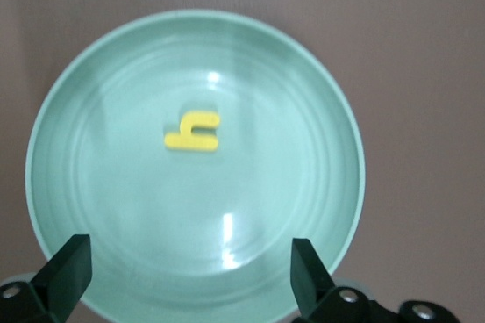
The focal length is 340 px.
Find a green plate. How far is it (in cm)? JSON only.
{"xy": [191, 222], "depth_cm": 22.3}
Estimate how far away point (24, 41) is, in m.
0.210
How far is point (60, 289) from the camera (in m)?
0.121
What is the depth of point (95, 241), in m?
0.217
